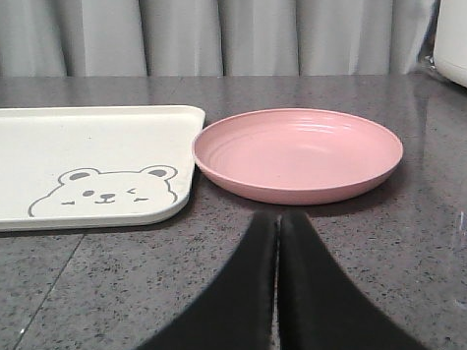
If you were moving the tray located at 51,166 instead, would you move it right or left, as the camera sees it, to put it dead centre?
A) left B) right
B
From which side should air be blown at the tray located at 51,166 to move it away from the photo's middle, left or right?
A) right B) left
A
